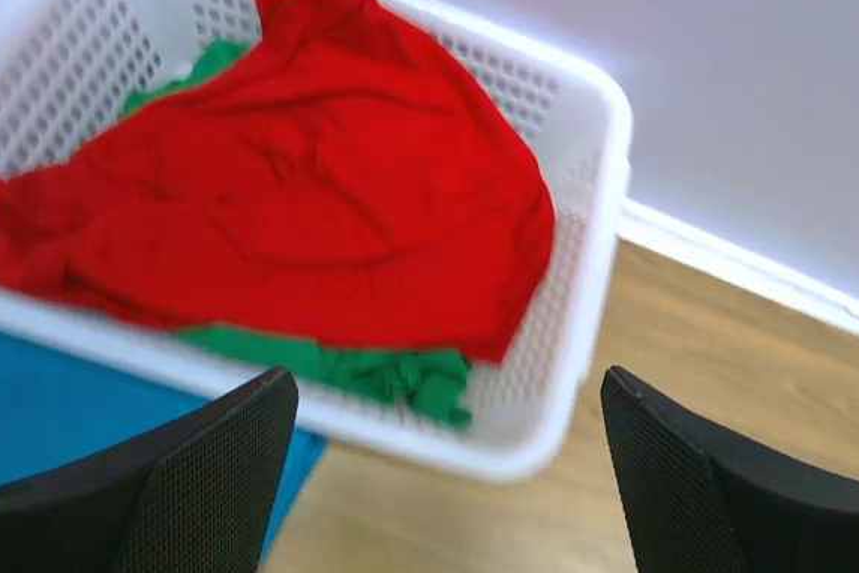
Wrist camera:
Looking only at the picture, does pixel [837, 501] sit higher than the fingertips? No
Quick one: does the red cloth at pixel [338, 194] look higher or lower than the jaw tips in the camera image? Higher
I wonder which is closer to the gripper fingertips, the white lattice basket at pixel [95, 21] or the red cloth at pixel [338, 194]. The red cloth
